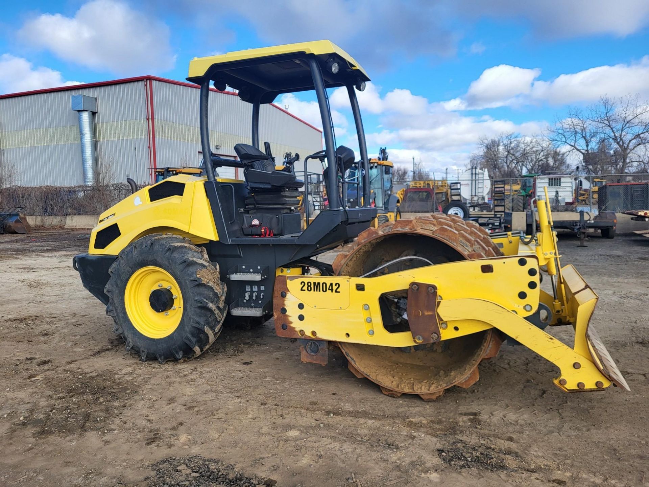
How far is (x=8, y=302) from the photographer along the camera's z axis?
7195 millimetres

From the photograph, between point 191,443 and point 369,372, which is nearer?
point 191,443

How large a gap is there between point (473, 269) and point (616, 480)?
1.34 m

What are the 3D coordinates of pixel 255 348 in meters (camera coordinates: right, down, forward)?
(-0.67, 1.02, 4.87)

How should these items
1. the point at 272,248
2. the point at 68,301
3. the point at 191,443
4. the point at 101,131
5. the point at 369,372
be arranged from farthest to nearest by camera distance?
the point at 101,131 → the point at 68,301 → the point at 272,248 → the point at 369,372 → the point at 191,443

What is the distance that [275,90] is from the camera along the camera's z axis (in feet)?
17.3

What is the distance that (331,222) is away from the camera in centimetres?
407

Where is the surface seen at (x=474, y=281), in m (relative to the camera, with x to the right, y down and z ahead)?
(0.96, 0.24, 3.23)

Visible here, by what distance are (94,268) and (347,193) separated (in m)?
2.65

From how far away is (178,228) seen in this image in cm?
441

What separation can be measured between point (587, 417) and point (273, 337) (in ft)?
9.82

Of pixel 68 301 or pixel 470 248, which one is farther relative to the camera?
pixel 68 301

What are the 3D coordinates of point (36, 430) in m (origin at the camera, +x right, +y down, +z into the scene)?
(-1.85, 1.20, 3.24)

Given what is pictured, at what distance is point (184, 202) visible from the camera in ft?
14.5

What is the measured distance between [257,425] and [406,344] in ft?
3.65

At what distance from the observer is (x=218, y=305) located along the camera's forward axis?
4.21 metres

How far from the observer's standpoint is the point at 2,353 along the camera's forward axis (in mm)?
4840

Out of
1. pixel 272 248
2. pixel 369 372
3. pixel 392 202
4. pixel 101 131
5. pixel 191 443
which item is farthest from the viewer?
pixel 101 131

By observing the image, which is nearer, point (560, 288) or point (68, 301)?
point (560, 288)

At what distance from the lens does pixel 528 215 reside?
30.7ft

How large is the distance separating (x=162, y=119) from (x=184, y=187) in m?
22.0

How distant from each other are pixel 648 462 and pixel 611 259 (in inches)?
358

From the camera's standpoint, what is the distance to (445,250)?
12.5 feet
